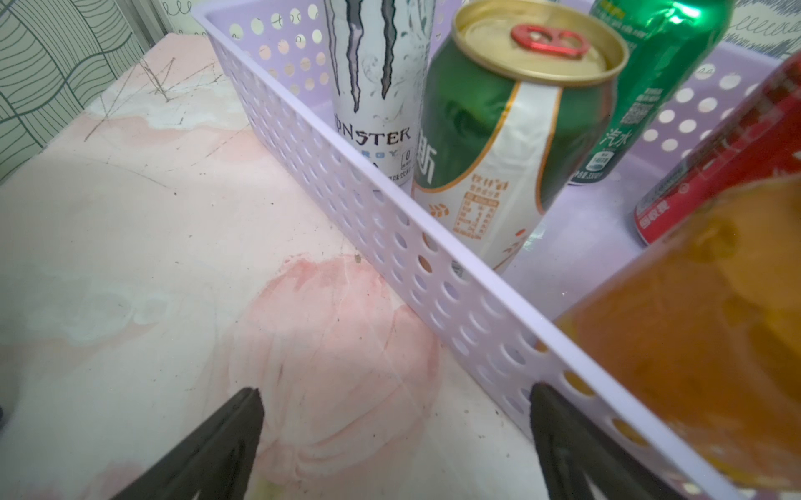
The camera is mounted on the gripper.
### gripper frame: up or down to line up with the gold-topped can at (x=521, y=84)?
up

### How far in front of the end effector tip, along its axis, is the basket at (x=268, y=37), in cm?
18.0 cm

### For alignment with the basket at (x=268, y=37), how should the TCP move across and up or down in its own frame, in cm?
9.1 cm left and 12.1 cm up

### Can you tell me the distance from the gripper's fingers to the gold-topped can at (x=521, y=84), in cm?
10.2 cm

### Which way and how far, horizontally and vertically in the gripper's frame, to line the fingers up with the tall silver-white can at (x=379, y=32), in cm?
0.7 cm left and 11.0 cm up

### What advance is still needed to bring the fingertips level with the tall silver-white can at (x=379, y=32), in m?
0.090 m

